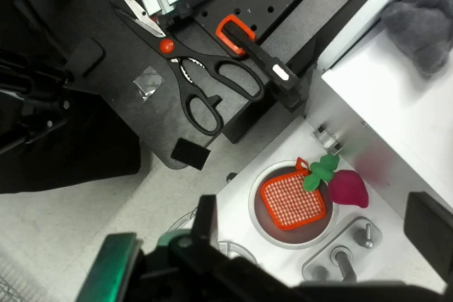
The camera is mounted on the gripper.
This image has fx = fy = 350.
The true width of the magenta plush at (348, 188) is 65 millimetres.
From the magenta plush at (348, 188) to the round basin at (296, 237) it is 131 millimetres.
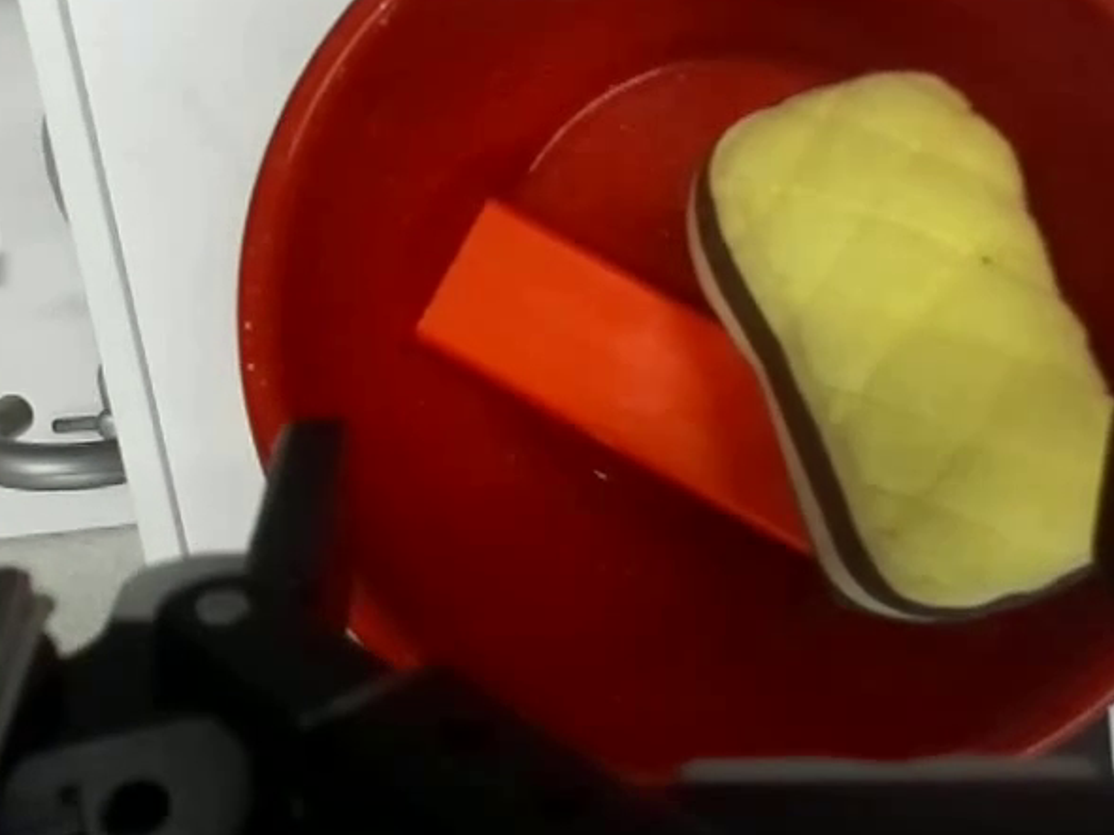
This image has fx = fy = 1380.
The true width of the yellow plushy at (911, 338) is 47 millimetres.
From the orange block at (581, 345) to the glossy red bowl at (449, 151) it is 43 millimetres.
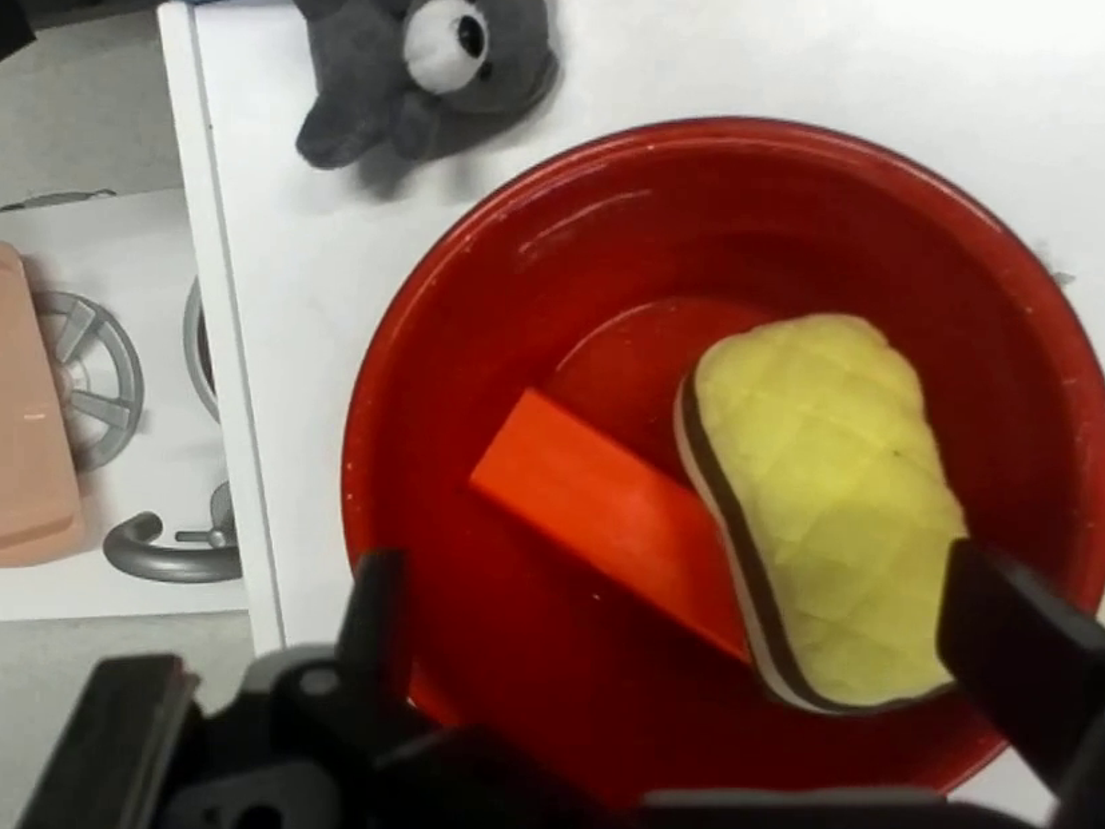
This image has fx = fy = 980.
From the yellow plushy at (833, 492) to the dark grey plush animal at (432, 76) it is 125 millimetres.
